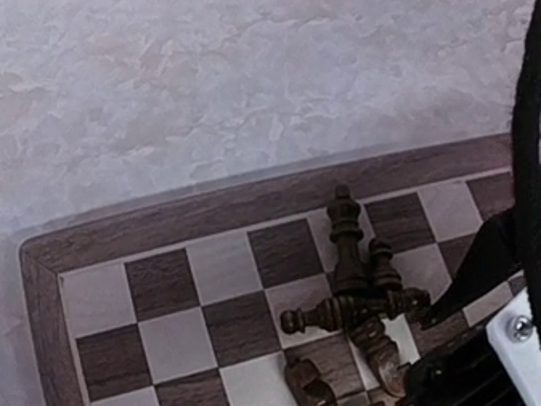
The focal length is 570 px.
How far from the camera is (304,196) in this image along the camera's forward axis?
0.287 meters

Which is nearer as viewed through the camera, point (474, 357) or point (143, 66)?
point (474, 357)

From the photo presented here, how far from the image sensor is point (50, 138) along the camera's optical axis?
1.043 ft

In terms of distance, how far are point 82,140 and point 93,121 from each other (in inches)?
0.55

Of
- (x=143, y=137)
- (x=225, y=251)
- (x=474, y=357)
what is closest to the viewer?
(x=474, y=357)

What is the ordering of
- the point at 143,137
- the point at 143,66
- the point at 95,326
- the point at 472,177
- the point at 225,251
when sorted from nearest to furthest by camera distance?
the point at 95,326 → the point at 225,251 → the point at 472,177 → the point at 143,137 → the point at 143,66

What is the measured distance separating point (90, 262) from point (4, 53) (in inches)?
6.90

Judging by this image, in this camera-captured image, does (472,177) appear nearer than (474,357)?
No

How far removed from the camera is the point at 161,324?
25.4cm

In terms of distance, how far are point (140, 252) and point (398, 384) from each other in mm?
136

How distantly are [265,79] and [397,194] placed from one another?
0.372 ft

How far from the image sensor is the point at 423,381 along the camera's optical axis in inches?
5.52

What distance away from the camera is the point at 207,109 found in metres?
0.333

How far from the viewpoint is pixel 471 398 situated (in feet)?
0.446

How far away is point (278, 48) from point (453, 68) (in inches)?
4.65

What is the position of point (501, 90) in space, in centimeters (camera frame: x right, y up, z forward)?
(15.5, 8.0, 36.1)

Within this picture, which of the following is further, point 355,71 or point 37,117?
point 355,71

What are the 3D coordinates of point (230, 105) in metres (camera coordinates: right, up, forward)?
(-0.024, 0.058, 0.336)

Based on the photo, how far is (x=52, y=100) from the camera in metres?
0.329

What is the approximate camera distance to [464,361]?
137mm

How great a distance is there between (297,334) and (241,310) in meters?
0.028

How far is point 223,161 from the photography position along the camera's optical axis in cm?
31.9

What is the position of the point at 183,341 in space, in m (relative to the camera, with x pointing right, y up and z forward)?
(-0.040, -0.062, 0.251)
